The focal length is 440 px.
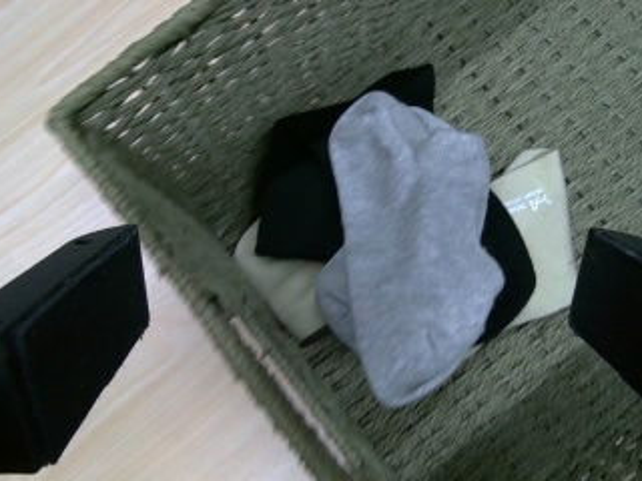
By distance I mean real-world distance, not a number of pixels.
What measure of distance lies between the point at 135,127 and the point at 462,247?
0.472 ft

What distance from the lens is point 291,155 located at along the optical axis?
0.236 metres

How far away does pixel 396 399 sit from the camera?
165mm

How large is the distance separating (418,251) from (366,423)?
0.121 meters

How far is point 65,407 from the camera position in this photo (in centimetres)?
6.7

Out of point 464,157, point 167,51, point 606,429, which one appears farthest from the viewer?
point 606,429

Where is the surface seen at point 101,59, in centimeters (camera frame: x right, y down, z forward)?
(-14.2, -11.7, 28.2)

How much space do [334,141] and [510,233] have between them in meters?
0.104

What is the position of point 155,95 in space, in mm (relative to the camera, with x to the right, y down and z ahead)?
(-65, -57, 173)

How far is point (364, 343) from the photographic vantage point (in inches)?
6.42

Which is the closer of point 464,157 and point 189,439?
point 464,157

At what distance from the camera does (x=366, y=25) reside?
23.5 centimetres

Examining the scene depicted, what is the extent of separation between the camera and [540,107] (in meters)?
0.256

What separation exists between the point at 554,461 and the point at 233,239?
217 millimetres

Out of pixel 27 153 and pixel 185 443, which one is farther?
pixel 27 153

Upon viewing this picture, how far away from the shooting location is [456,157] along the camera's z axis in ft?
0.610

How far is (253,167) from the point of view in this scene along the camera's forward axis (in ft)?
0.857

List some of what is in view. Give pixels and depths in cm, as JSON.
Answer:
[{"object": "cream sock", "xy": [534, 225], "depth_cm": 23.0}, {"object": "black sock", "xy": [305, 201], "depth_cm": 22.9}, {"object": "grey sock", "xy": [410, 245], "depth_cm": 17.4}]
